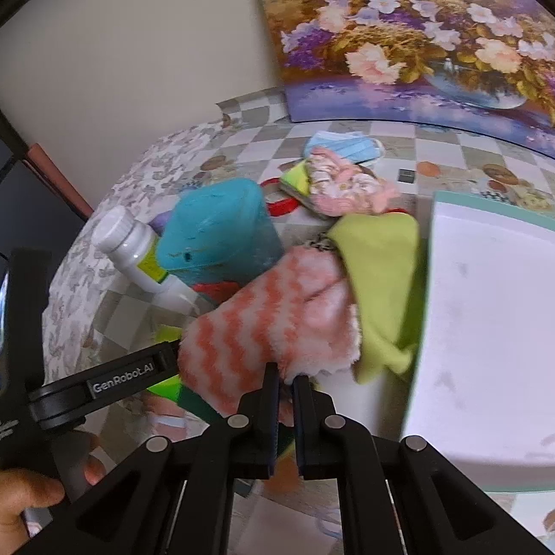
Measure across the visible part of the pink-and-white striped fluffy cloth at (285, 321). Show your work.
Actual size: about 10.8 cm
Endpoints: (178, 363), (352, 295)
Size in pixels = sqrt((352 - 178)^2 + (363 - 295)^2) = 187 px
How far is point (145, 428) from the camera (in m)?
0.21
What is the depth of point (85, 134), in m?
0.65
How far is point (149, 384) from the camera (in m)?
0.13
